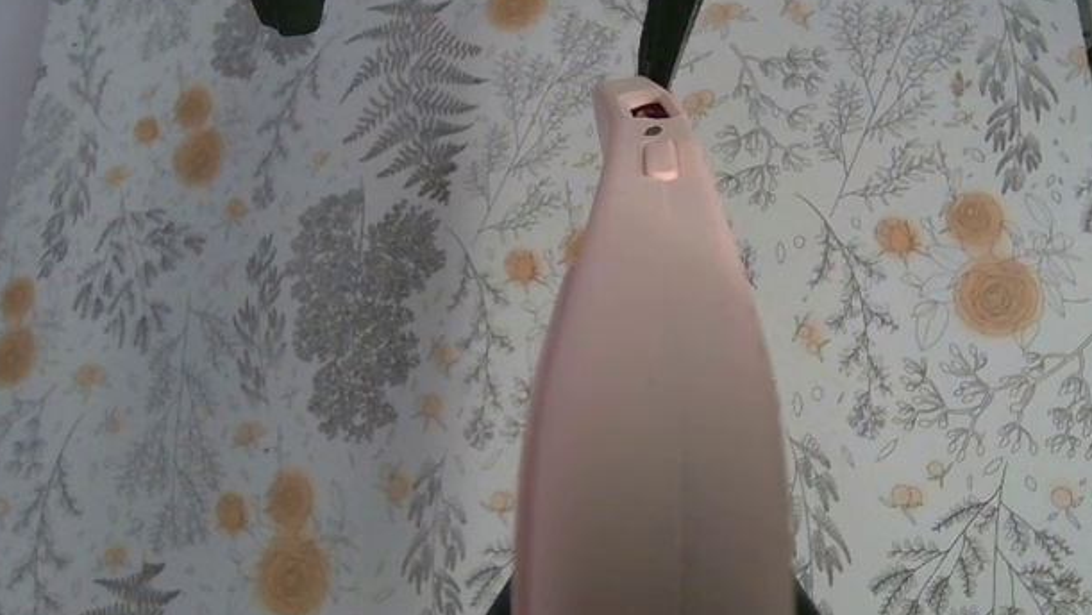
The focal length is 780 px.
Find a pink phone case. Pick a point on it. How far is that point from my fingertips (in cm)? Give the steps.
Where the fingertips would meet: pixel (652, 540), depth ~ 9.5 cm
Pink phone case: pixel (653, 576), depth ~ 5.9 cm
Forward = object depth - fingertip depth = 5.9 - 9.5 = -3.6 cm
Right of the fingertips ~ -0.1 cm
Down from the fingertips ~ -1.0 cm
Total distance = sqrt(forward**2 + right**2 + down**2) = sqrt((-3.6)**2 + (-0.1)**2 + (-1.0)**2) = 3.7 cm
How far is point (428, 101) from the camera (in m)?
0.484
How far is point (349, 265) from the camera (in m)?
0.467
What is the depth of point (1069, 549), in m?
0.343
